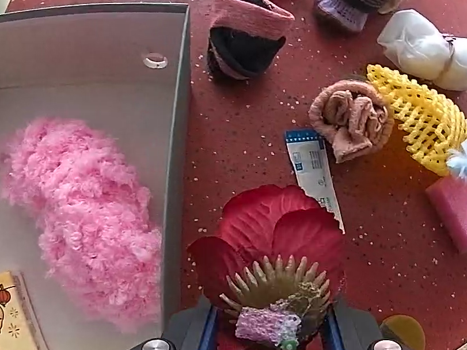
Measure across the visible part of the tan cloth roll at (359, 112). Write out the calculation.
Actual size ≈ 5.2 cm
Endpoints: (324, 138), (383, 96)
Apparent size = √((383 - 324)² + (138 - 96)²) = 72 px
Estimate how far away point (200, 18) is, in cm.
29.1
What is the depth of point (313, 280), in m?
0.085
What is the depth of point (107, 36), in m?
0.200
